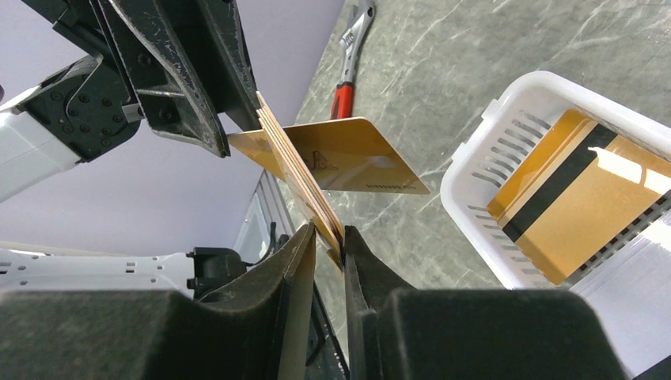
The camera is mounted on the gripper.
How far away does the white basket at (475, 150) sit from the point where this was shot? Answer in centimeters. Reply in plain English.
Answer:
The range from the camera to the white basket at (475, 150) is 23.5 cm.
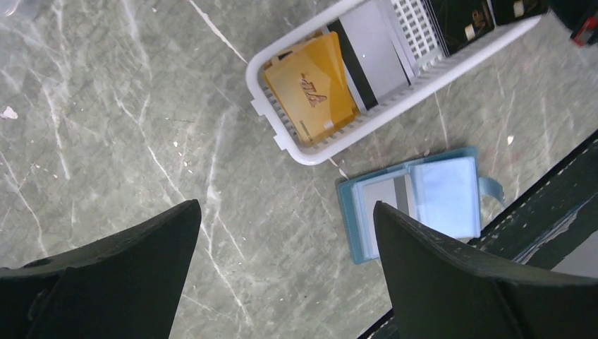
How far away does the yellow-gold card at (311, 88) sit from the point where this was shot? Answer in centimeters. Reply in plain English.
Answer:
The range from the camera to the yellow-gold card at (311, 88) is 26.7 cm.
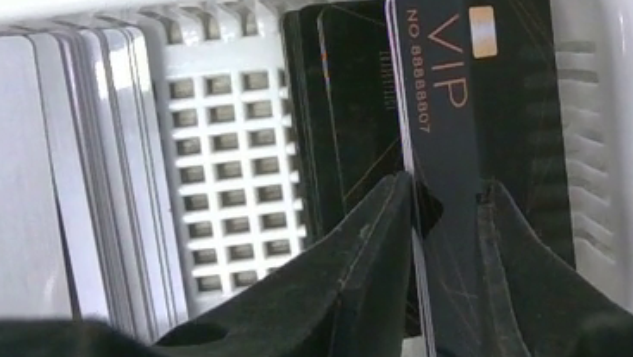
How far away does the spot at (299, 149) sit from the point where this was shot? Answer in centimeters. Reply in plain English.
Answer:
The range from the camera to the spot at (299, 149) is 18.9 cm.
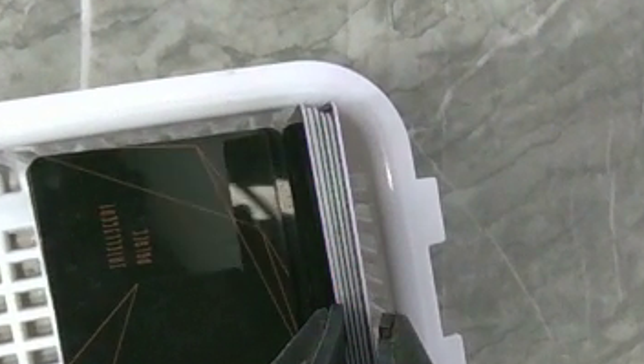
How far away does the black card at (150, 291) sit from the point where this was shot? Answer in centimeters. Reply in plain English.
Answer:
The range from the camera to the black card at (150, 291) is 18.0 cm.
